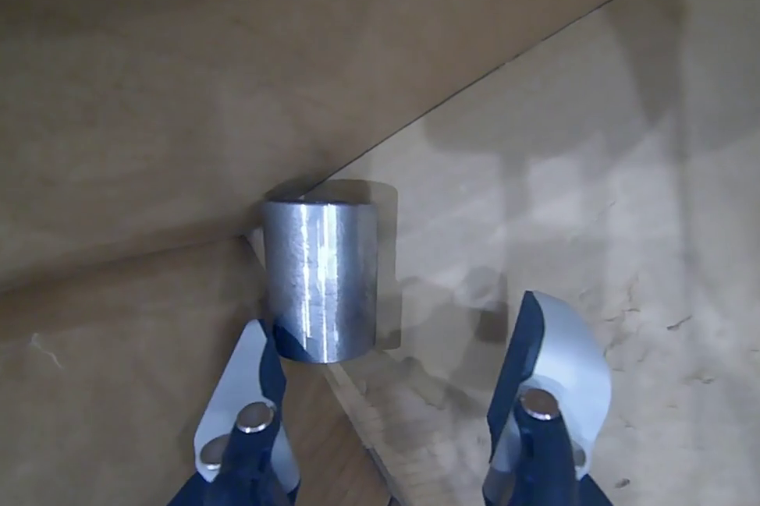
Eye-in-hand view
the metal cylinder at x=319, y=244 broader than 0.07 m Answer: no
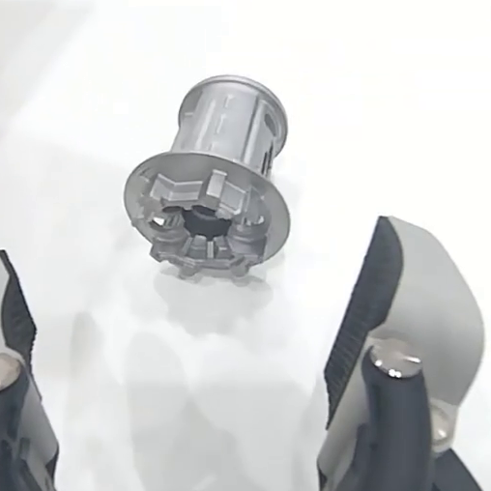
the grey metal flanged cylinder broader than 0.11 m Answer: no
